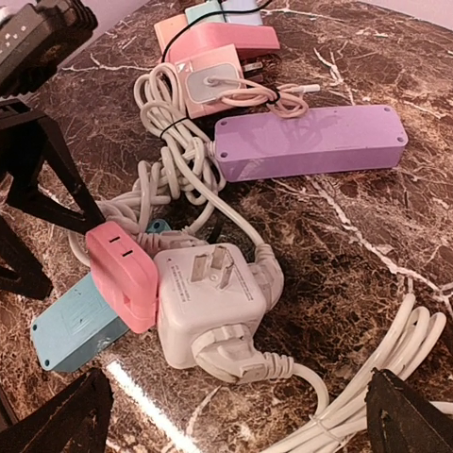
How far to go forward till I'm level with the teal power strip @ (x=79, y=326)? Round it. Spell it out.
eleven centimetres

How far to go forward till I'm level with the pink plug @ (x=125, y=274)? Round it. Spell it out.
eight centimetres

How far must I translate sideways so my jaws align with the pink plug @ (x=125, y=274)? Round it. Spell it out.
left six centimetres

